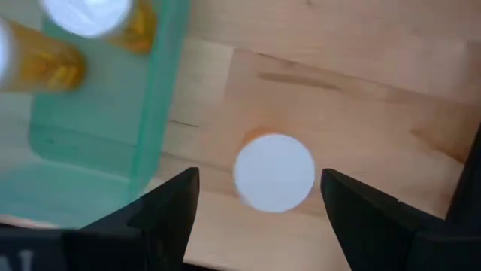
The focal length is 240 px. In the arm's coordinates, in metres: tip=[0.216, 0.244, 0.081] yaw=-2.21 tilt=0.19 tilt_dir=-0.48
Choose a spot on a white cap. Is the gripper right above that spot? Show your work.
White cap: pixel (274, 166)
Going straight down, the gripper lands at: (260, 159)
Offset right in the picture: about 0.008 m
Offset up in the picture: about -0.004 m
Picture right, in the arm's axes = (cos(yaw), sin(yaw)) = (cos(-2.21), sin(-2.21)) = (-0.597, -0.803)
Picture up, in the arm's axes = (-sin(yaw), cos(yaw)) = (0.803, -0.597)
Move = offset right * picture right + offset up * picture up = 0.008 * (-0.597, -0.803) + (-0.004) * (0.803, -0.597) = (-0.008, -0.004) m
Goal = tip + move = (0.216, 0.244) + (-0.008, -0.004) = (0.208, 0.240) m
Distance to move = sqrt((-0.008)^2 + (-0.004)^2) = 0.009 m
Lined up (within 0.02 m)? 0.009 < 0.02, so yes
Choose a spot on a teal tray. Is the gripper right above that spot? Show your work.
Teal tray: pixel (79, 168)
Going straight down, the gripper lands at: (260, 159)
Offset right in the picture: about -0.148 m
Offset up in the picture: about -0.027 m
Picture right, in the arm's axes = (cos(yaw), sin(yaw)) = (cos(-2.21), sin(-2.21)) = (-0.597, -0.803)
Picture up, in the arm's axes = (-sin(yaw), cos(yaw)) = (0.803, -0.597)
Move = offset right * picture right + offset up * picture up = -0.148 * (-0.597, -0.803) + (-0.027) * (0.803, -0.597) = (0.067, 0.135) m
Goal = tip + move = (0.216, 0.244) + (0.067, 0.135) = (0.283, 0.379) m
Distance to move = sqrt(0.067^2 + 0.135^2) = 0.151 m
Lined up (within 0.02 m)? 0.151 >= 0.02, so no
